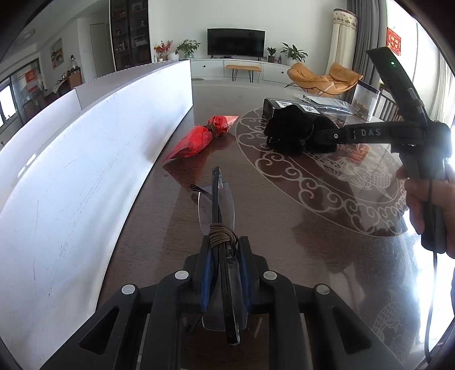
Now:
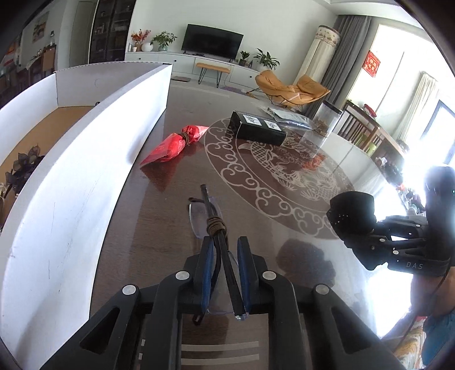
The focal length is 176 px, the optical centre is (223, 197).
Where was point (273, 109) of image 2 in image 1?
[309, 96]
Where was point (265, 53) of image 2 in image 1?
[291, 46]
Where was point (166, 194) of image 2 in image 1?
[189, 192]
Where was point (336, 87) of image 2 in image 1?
[367, 71]
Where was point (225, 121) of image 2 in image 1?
[258, 111]
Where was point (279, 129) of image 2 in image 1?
[317, 112]
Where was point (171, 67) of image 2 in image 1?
[188, 62]
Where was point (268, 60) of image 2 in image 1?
[296, 53]
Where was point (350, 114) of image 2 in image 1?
[386, 99]
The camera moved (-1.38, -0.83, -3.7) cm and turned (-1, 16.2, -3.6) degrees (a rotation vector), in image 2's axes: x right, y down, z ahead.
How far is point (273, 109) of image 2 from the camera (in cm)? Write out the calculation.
In image 1: (309, 96)
Lens distortion: too large to triangulate
Depth: about 50.2 cm
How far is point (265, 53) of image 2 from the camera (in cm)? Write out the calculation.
In image 1: (291, 46)
Lens distortion: too large to triangulate
Depth: about 206.5 cm
